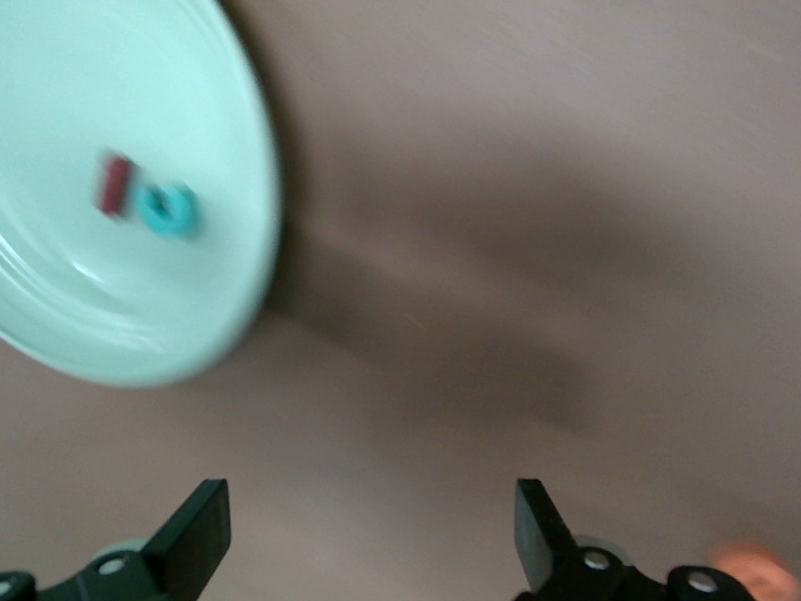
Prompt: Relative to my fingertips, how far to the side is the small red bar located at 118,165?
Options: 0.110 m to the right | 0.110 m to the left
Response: 0.110 m to the left

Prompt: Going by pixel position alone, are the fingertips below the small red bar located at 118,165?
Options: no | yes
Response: yes

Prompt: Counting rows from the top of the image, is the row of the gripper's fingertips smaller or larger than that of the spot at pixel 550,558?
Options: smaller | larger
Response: smaller

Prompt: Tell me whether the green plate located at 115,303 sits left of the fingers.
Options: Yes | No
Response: Yes

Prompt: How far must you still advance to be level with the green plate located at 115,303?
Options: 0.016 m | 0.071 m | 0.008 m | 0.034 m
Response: 0.071 m

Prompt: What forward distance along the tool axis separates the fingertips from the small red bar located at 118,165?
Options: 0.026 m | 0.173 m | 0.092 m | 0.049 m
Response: 0.049 m

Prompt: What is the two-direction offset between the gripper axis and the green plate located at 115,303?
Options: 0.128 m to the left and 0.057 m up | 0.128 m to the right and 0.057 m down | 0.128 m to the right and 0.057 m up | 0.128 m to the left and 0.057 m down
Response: 0.128 m to the left and 0.057 m up

